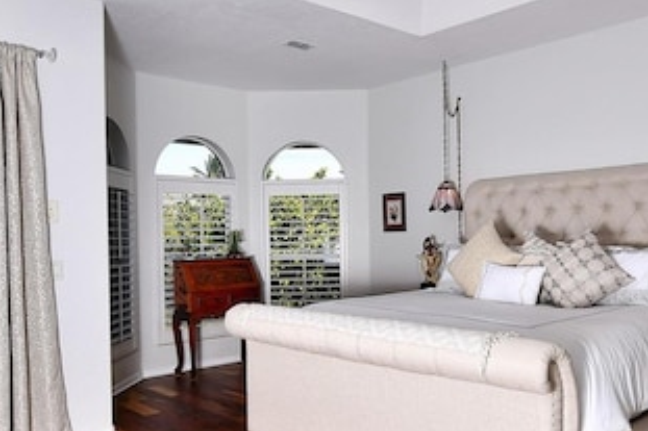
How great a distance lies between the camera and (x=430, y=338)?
2638 mm

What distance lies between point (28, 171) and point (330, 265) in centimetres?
354

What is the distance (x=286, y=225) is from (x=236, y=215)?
523mm

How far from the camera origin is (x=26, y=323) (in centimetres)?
357

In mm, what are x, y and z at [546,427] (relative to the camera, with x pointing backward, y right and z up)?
(-2308, 823, -789)

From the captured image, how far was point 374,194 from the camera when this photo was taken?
6.56 meters

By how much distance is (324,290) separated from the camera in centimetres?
666

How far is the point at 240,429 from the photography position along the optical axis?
13.4 ft

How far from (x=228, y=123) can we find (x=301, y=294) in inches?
74.3

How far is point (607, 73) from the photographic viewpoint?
4796 mm

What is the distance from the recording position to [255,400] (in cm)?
369

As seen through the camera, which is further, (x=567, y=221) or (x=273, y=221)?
(x=273, y=221)

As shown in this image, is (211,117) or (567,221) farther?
(211,117)

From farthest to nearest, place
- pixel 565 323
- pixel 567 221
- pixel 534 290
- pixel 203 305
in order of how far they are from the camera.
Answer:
pixel 203 305
pixel 567 221
pixel 534 290
pixel 565 323

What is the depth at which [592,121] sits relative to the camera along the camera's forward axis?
4862 mm

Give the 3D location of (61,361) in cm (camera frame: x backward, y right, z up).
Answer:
(-378, -159, -89)

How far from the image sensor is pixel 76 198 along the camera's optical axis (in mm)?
3981

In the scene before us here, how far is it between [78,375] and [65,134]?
4.89 feet

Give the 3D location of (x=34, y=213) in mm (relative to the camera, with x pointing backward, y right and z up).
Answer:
(-3667, -1659, 2)

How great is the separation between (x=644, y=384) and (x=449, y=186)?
115 inches

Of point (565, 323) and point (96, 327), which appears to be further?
point (96, 327)

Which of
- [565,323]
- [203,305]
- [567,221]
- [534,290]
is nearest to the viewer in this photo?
[565,323]

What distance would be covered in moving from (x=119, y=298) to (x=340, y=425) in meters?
2.89
